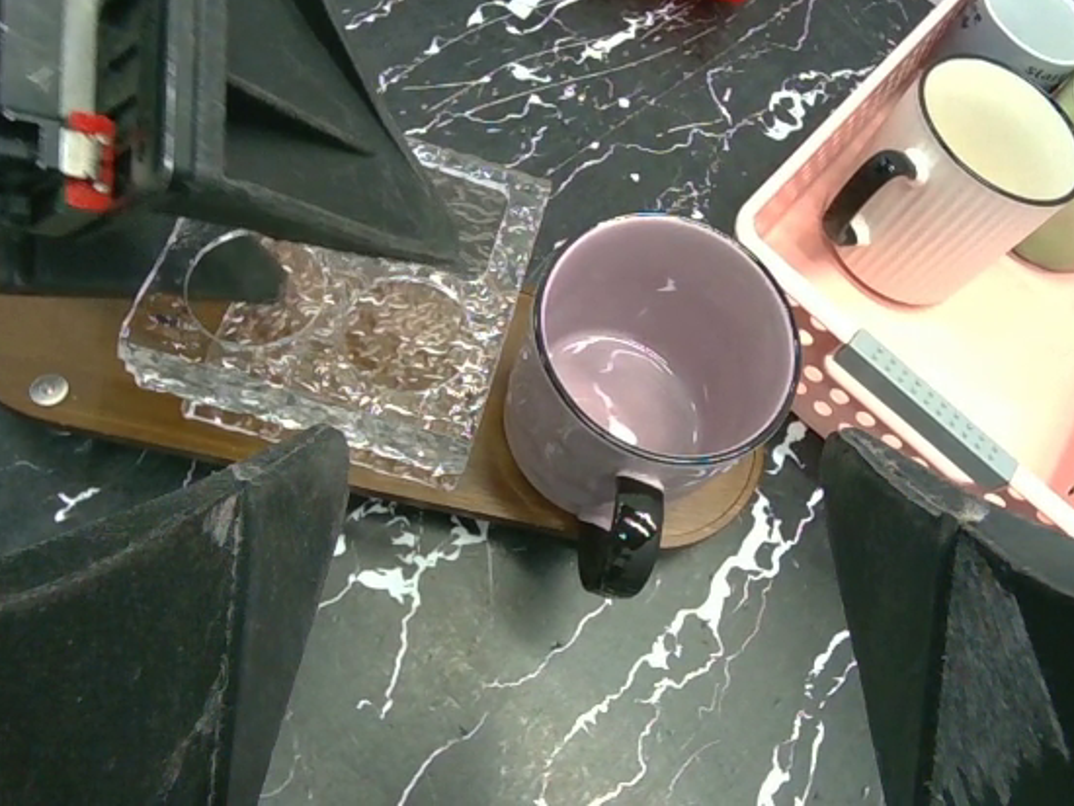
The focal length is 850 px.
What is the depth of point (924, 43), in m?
0.434
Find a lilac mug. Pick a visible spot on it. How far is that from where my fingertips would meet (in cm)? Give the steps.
Where the fingertips would meet: at (579, 446), depth ~ 14.9 cm
Lilac mug: at (660, 356), depth ~ 34.7 cm
Forward = object depth - fingertip depth = 34.7 - 14.9 = 19.8 cm
Right of the fingertips ~ 2.3 cm
Down from the fingertips ~ -1.4 cm
Distance = sqrt(forward**2 + right**2 + down**2) = sqrt(19.8**2 + 2.3**2 + (-1.4)**2) = 20.0 cm
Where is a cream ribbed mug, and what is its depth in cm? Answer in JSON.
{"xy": [971, 170], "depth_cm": 35.9}
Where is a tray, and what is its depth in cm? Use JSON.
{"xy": [22, 336], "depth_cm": 29.5}
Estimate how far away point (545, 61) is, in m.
0.453
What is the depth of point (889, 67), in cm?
39.9
